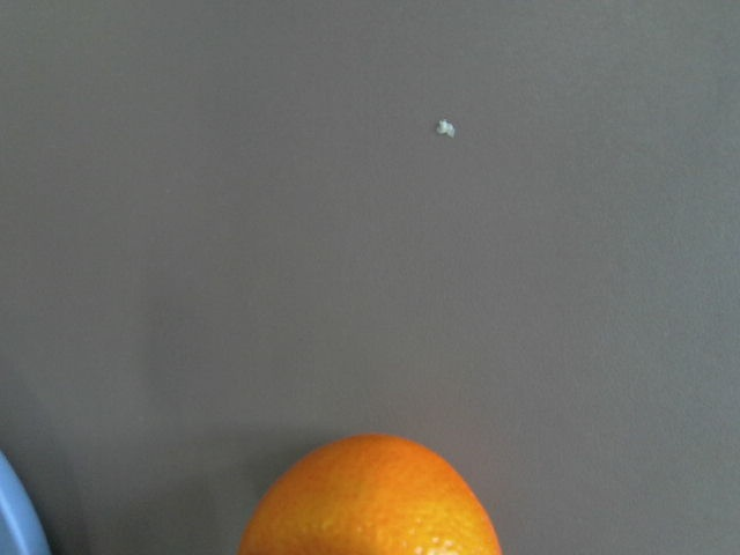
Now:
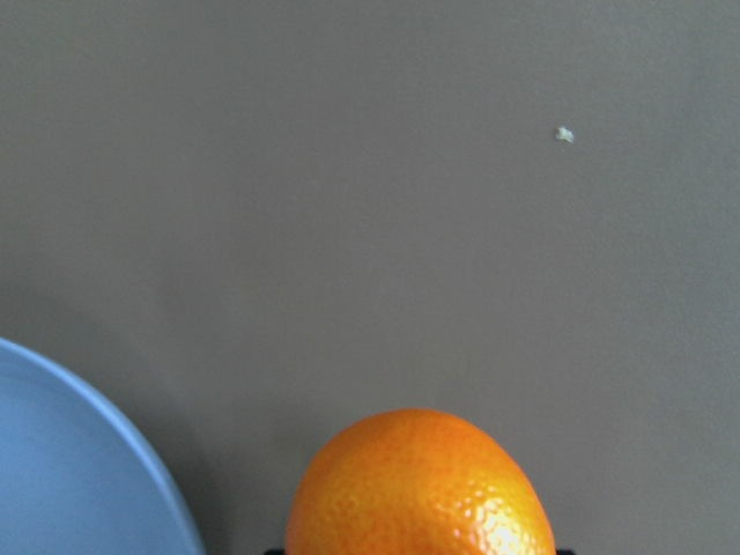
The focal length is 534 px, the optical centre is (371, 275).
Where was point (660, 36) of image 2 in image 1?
[543, 26]
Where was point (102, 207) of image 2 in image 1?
out of view
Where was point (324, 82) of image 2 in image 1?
[199, 68]
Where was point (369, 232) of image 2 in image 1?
[243, 227]
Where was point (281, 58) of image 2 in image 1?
[155, 42]
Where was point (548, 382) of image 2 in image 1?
[424, 386]
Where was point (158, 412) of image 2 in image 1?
[22, 415]
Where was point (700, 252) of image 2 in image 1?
[579, 253]
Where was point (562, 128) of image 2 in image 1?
[443, 122]
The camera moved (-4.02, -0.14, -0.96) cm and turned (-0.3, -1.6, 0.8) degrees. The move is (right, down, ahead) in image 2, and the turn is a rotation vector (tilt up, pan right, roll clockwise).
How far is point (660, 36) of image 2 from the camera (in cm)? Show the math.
In image 1: (543, 26)
Lens distortion: small
Without the rotation = (543, 26) rotated by (0.3, 1.6, -0.8) degrees = (556, 18)
Disparity in x = 556 − 660 = -104 px
Pixels from centre = 556 − 371 = 185 px
Depth = (focal length × move right − pixels from centre × move ahead) ÷ disparity = (534 × (-4.02) − 185 × (-0.96)) ÷ (-104) = (-2146.68 − (-177.6)) ÷ (-104) = -1969.08 ÷ (-104) = 18.9 cm
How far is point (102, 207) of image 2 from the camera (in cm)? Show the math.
In image 1: out of view, so can't triangulate
Estimated depth ≈ 21.8 cm
